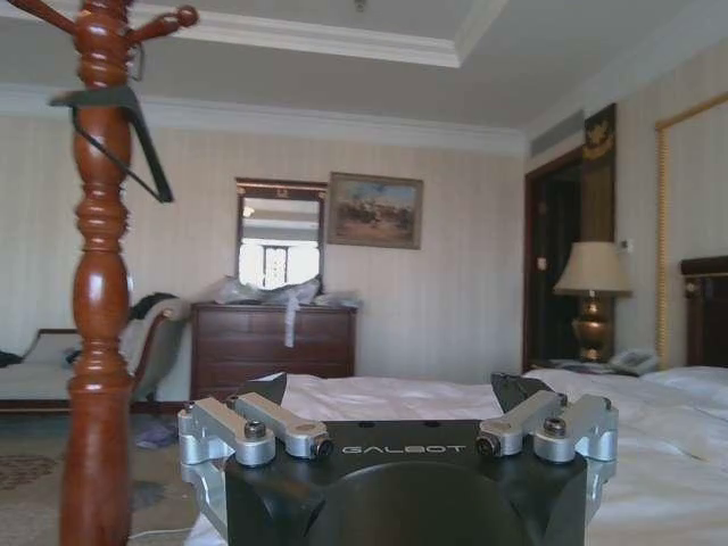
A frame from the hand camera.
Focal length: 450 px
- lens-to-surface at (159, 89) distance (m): 3.4
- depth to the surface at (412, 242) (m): 3.9
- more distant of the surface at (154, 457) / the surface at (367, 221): surface at (367, 221)
